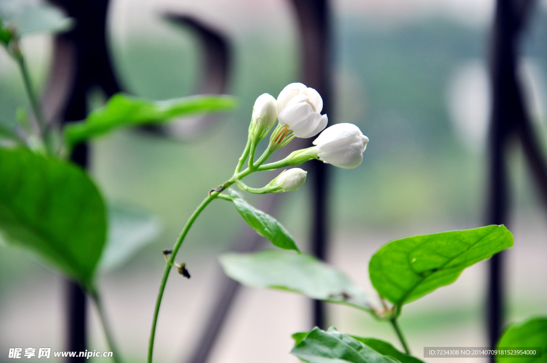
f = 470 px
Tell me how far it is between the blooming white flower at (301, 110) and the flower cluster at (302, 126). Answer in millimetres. About 5 mm
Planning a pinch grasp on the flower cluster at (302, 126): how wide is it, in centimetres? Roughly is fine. About 4 cm
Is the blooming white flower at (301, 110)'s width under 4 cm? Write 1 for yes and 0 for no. 1
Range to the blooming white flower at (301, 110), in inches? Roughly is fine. About 6 in
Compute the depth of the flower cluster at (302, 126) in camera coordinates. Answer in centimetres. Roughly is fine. About 15 cm
